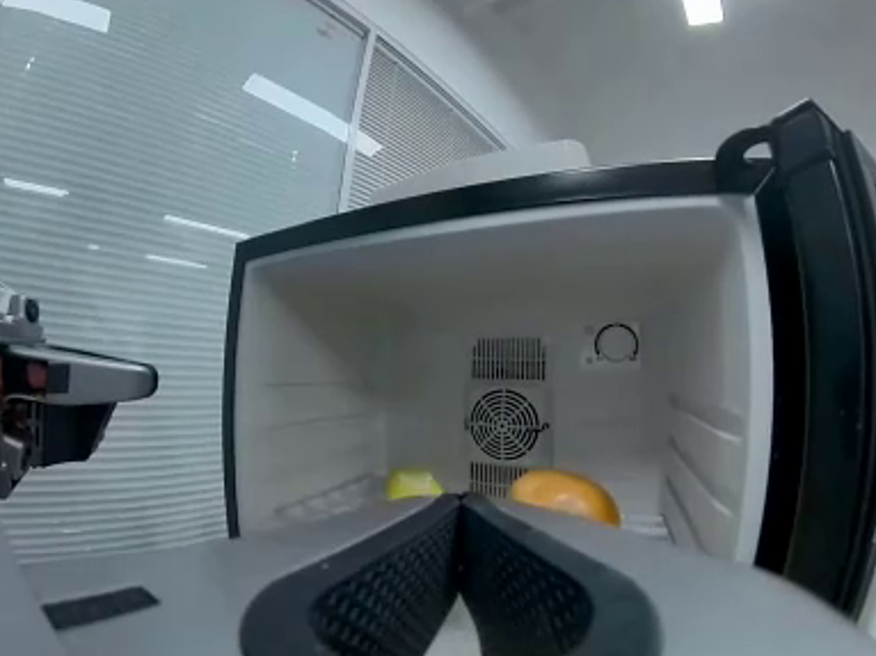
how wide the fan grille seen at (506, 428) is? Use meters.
0.080 m

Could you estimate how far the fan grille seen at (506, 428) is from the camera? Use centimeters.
38.0 cm

